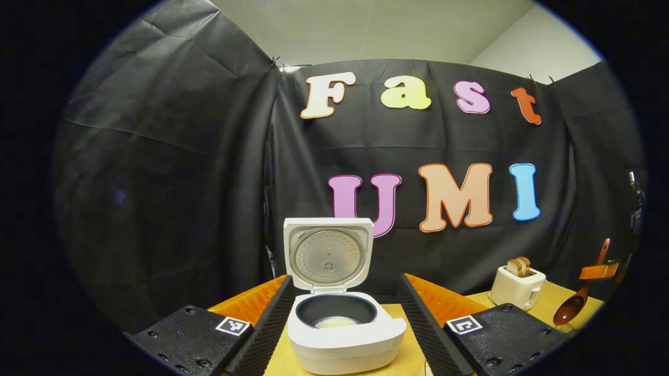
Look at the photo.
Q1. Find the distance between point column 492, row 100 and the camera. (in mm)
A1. Approx. 712 millimeters.

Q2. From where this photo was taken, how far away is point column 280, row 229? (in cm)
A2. Approx. 86.0 centimeters.

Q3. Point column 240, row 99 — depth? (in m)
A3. Approx. 0.690 meters.

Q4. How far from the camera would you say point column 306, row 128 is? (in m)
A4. Approx. 0.940 meters.

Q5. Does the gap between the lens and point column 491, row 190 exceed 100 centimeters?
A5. Nope.

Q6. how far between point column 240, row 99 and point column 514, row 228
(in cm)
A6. Approx. 136.8 centimeters.

